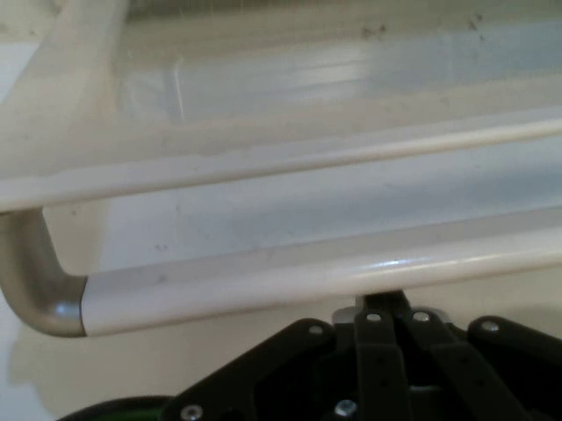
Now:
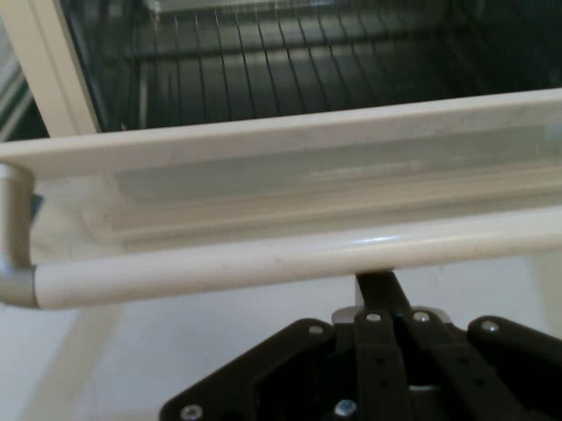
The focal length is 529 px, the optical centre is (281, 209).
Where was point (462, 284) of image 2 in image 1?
[502, 68]
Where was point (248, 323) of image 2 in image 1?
[251, 114]
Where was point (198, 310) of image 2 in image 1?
[191, 101]
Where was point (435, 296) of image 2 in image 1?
[470, 82]
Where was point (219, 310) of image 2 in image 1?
[215, 101]
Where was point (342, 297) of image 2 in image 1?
[359, 85]
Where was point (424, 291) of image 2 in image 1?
[457, 77]
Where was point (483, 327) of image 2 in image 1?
on the gripper
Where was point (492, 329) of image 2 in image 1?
on the gripper
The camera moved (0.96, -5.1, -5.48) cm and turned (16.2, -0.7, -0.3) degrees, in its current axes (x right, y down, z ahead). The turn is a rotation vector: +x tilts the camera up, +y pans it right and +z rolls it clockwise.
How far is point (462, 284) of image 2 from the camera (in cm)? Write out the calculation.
Match in image 1: (502, 68)
Lens distortion: small
Corrected for the turn = (502, 68) rotated by (-16.2, 0.7, 0.3) degrees = (502, 222)
Parallax in y = 222 − 284 = -62 px
Pixels from centre = 222 − 209 = 13 px
Depth = (focal length × move down − pixels from centre × move ahead) ÷ parallax = (529 × (-5.1) − 13 × (-5.48)) ÷ (-62) = (-2697.9 − (-71.24)) ÷ (-62) = -2626.66 ÷ (-62) = 42.4 cm
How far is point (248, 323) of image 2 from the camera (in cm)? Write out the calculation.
Match in image 1: (251, 114)
Lens distortion: small
Corrected for the turn = (251, 114) rotated by (-16.2, 0.7, 0.3) degrees = (258, 265)
Parallax in y = 265 − 323 = -58 px
Pixels from centre = 265 − 209 = 56 px
Depth = (focal length × move down − pixels from centre × move ahead) ÷ parallax = (529 × (-5.1) − 56 × (-5.48)) ÷ (-58) = (-2697.9 − (-306.88)) ÷ (-58) = -2391.02 ÷ (-58) = 41.2 cm
